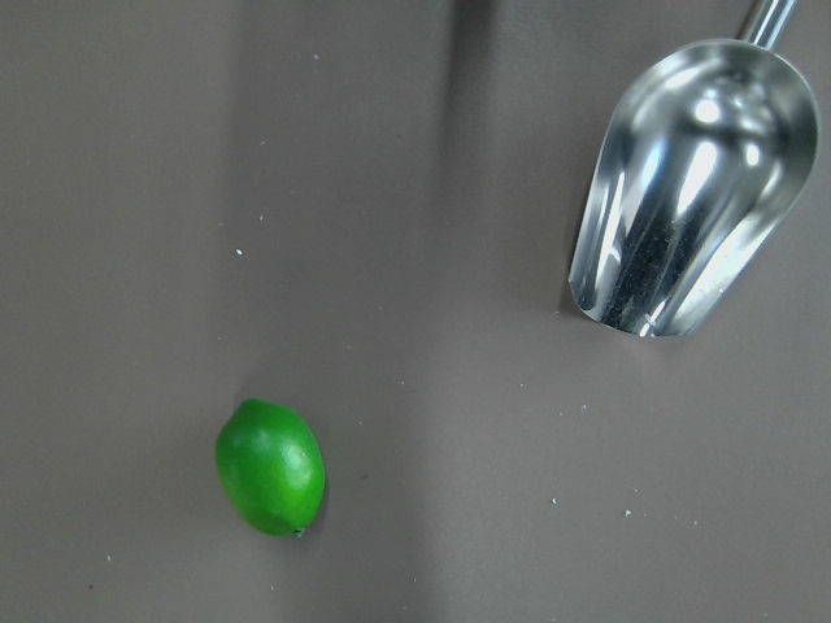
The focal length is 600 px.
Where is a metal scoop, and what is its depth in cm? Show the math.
Position in the image: (708, 152)
Endpoints: (607, 131), (797, 195)
Span in pixels = sqrt((797 - 607)^2 + (195 - 131)^2) = 200 px
Real span: about 9.7 cm
Distance = focal length * real span / span in pixels = 600 * 9.7 / 200 = 29.1 cm
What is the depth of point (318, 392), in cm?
34.2
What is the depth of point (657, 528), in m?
0.330
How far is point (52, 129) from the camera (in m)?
0.349
